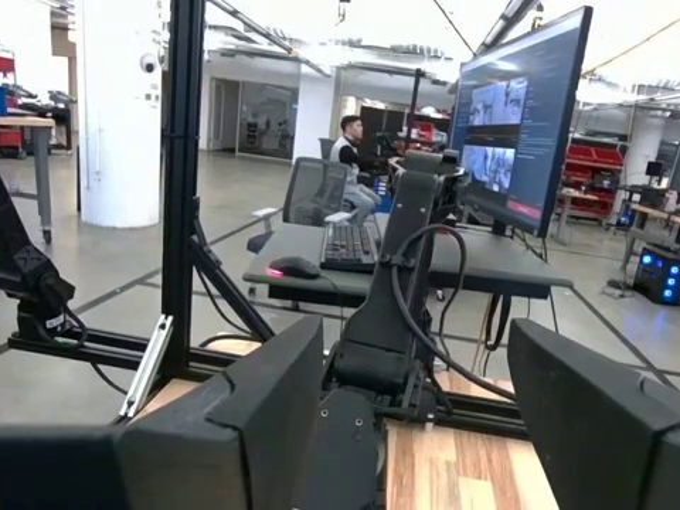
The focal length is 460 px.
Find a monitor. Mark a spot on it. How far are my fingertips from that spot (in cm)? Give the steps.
Where the fingertips would meet: pixel (418, 335), depth ≈ 10.9 cm
Monitor: pixel (520, 78), depth ≈ 102.0 cm
Ahead = object depth - fingertip depth = 102.0 - 10.9 = 91.1 cm
Right of the fingertips ≈ 31.6 cm
Down from the fingertips ≈ -41.5 cm
Straight-line distance = √(ahead² + right² + down²) = √(91.1² + 31.6² + (-41.5)²) = 105.0 cm
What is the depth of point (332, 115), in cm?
537.6
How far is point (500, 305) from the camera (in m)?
1.547
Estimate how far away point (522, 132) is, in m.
1.003
